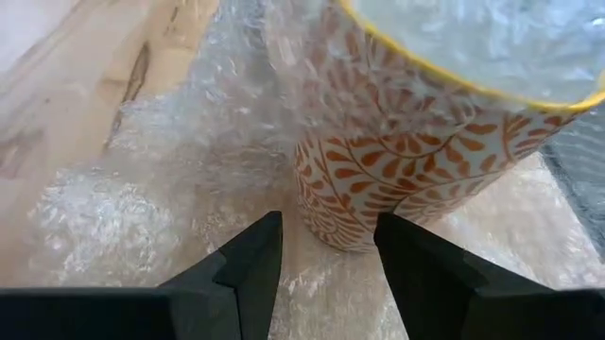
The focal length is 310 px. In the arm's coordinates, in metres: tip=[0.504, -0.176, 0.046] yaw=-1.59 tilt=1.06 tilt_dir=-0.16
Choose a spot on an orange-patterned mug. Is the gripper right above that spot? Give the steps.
Orange-patterned mug: at (408, 171)
Where the gripper would land: (333, 227)
Gap right in the picture: about 0.009 m
Gap up in the picture: about -0.003 m
Picture right, in the arm's axes = (cos(yaw), sin(yaw)) = (cos(-1.59), sin(-1.59)) = (-0.019, -1.000)
Picture up, in the arm's axes = (-sin(yaw), cos(yaw)) = (1.000, -0.019)
Move = gap right * picture right + gap up * picture up = 0.009 * (-0.019, -1.000) + (-0.003) * (1.000, -0.019) = (-0.003, -0.009) m
Target = tip + move = (0.504, -0.176) + (-0.003, -0.009) = (0.501, -0.185) m
Length of the move = sqrt((-0.003)^2 + (-0.009)^2) = 0.009 m
Lined up (within 0.02 m)? 0.009 < 0.02, so yes
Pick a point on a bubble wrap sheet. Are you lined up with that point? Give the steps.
Bubble wrap sheet: at (137, 212)
Where the gripper would land: (333, 227)
Gap right in the picture: about -0.079 m
Gap up in the picture: about 0.021 m
Picture right, in the arm's axes = (cos(yaw), sin(yaw)) = (cos(-1.59), sin(-1.59)) = (-0.019, -1.000)
Picture up, in the arm's axes = (-sin(yaw), cos(yaw)) = (1.000, -0.019)
Move = gap right * picture right + gap up * picture up = -0.079 * (-0.019, -1.000) + 0.021 * (1.000, -0.019) = (0.023, 0.079) m
Target = tip + move = (0.504, -0.176) + (0.023, 0.079) = (0.527, -0.097) m
Length of the move = sqrt(0.023^2 + 0.079^2) = 0.082 m
Lined up (within 0.02 m)? 0.082 >= 0.02, so no
